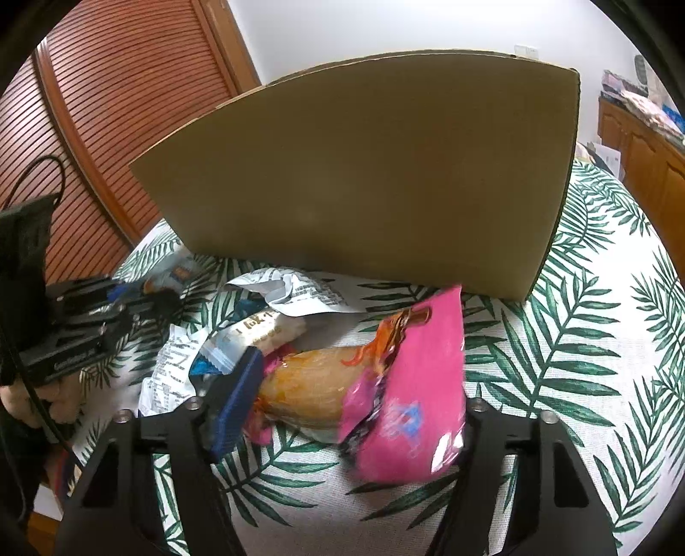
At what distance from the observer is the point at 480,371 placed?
10.9cm

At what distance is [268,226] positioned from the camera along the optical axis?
0.533ft

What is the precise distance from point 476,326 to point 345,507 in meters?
0.110

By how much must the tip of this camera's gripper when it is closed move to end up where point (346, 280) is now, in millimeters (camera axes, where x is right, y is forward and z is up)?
(7, 41, 38)

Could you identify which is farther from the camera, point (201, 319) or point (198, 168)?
point (201, 319)

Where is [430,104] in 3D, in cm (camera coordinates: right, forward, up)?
(3.2, 6.9, 6.0)

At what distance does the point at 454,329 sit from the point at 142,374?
0.221 metres

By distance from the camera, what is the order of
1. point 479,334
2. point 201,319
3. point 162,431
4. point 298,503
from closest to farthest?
point 162,431 < point 298,503 < point 479,334 < point 201,319

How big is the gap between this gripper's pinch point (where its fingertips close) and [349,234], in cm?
6.4

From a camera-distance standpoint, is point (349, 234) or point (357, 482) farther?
point (349, 234)

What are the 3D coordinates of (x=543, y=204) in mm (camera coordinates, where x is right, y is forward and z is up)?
(82, 77, 31)

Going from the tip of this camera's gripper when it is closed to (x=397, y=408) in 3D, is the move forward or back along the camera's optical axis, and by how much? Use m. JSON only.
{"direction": "back", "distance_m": 0.057}

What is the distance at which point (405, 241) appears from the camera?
12.8 centimetres

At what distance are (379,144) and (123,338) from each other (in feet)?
0.917

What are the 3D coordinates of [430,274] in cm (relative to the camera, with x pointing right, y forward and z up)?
(5.3, 13.9, 0.5)

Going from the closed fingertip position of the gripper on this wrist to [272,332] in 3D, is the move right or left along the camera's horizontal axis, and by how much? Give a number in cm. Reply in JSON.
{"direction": "left", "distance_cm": 3.2}

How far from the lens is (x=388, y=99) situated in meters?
0.074

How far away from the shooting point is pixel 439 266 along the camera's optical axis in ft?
0.430

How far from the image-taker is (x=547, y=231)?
0.084 metres

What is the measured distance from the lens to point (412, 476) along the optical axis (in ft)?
0.199

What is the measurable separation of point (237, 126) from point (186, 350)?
13.1 cm

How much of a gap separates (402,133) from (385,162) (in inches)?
0.60

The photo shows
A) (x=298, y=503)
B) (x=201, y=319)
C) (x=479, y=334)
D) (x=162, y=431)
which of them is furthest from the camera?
(x=201, y=319)

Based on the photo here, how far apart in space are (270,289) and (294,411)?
0.200 feet

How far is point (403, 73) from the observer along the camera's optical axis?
0.208ft

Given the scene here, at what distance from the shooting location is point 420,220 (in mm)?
113

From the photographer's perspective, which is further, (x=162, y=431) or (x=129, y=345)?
(x=129, y=345)
